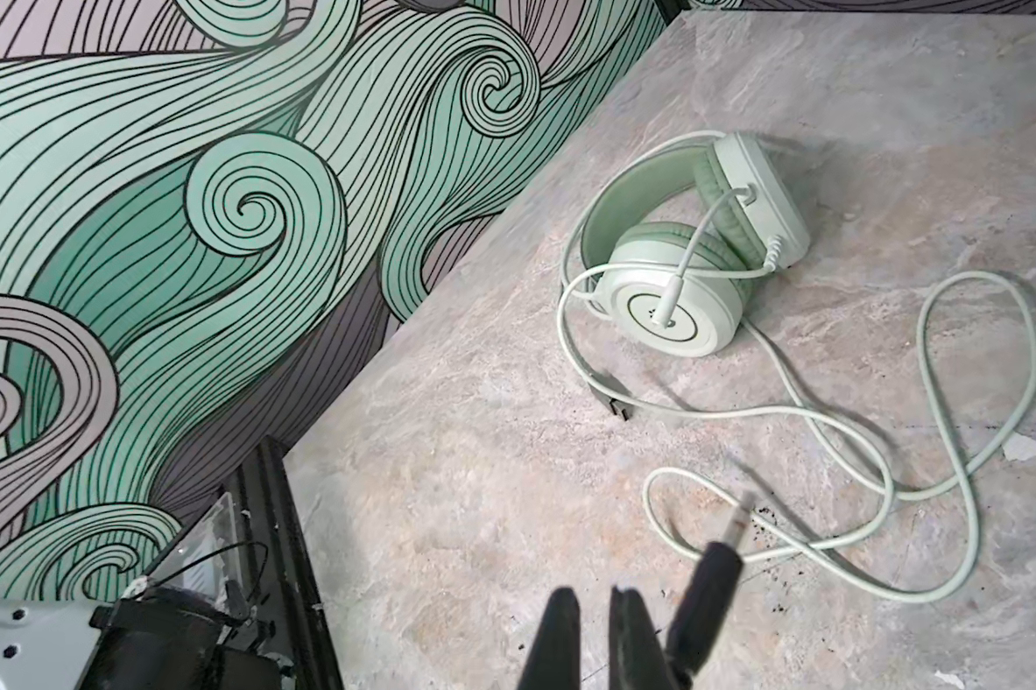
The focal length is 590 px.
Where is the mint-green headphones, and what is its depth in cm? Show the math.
Position in the image: (675, 278)
Opposite edges: (616, 322), (764, 151)
Span in the image = sqrt((764 - 616)^2 + (322 - 151)^2) = 226 px
Physical span: about 15.2 cm
Depth = focal length * physical span / span in the image = 590 * 15.2 / 226 = 39.7 cm
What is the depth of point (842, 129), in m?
0.50
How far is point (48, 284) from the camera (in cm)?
55.6
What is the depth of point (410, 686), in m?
0.41
